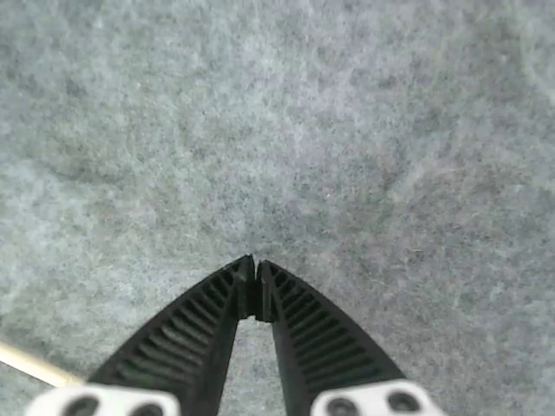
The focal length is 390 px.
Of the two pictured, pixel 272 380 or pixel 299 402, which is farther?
pixel 272 380

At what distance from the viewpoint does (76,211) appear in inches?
5.32

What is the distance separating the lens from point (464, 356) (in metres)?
0.141

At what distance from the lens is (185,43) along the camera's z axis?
0.131 m

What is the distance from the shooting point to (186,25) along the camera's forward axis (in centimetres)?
13.0

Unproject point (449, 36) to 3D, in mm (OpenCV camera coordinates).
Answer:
(58, -55, 131)

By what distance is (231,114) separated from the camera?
0.134m

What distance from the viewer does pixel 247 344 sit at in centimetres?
14.0

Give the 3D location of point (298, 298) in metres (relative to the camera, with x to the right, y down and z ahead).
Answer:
(0.007, 0.026, 0.109)

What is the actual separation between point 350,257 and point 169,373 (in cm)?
7.5

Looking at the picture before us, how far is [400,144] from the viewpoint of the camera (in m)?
0.135

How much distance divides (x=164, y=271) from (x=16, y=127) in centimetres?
6.9

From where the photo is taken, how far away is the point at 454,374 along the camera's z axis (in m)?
0.142

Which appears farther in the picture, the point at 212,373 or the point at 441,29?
the point at 441,29

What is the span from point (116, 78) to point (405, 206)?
10.7 cm

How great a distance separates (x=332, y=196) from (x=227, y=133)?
0.042 m

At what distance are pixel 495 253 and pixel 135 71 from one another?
0.138m

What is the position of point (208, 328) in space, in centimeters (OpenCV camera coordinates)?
(-1.6, 3.1, 9.7)

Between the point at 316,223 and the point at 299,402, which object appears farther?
the point at 316,223

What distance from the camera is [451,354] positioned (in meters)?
0.141
